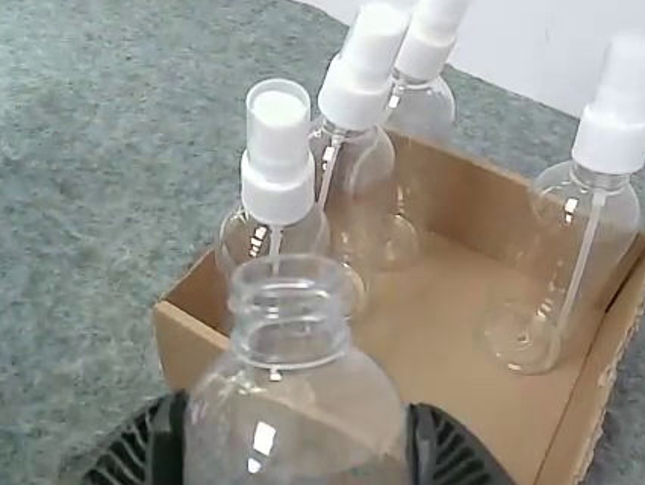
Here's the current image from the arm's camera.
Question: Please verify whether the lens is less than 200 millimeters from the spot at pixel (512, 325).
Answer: No.

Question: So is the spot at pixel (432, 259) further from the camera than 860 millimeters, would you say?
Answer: No.

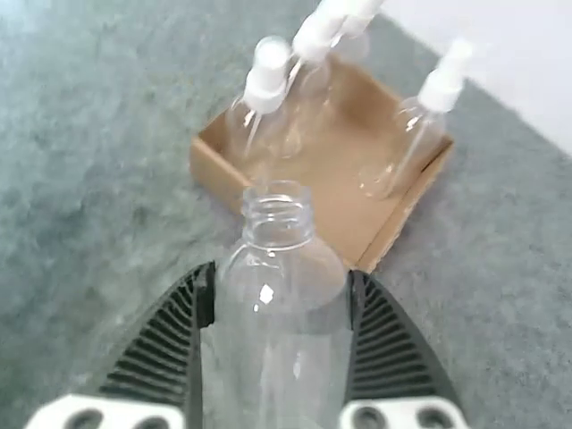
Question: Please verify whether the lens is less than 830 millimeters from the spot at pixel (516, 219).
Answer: Yes.

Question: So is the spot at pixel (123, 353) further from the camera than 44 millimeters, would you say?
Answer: Yes.

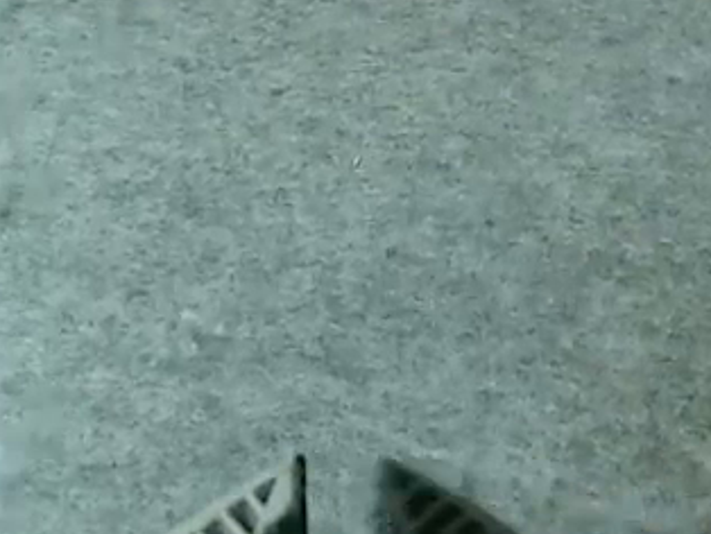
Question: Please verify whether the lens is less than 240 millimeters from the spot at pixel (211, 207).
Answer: No.

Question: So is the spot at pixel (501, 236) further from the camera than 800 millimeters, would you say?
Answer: No.

